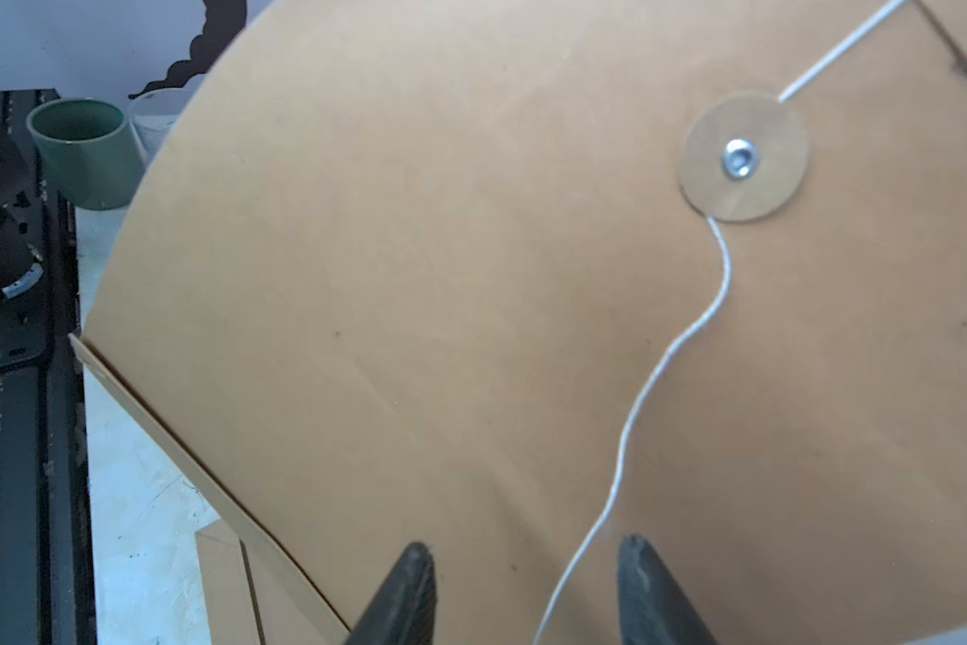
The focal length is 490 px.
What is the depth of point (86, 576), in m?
0.339
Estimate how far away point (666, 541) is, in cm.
12.4
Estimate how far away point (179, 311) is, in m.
0.160
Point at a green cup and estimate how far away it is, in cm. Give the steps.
Location: (82, 132)
Opposite edges: (46, 170), (134, 133)
Apparent span = √((134 - 46)² + (170 - 133)²) = 95 px
Physical span ≈ 9.4 cm
Depth = focal length × physical span / apparent span = 490 × 9.4 / 95 = 48.5 cm
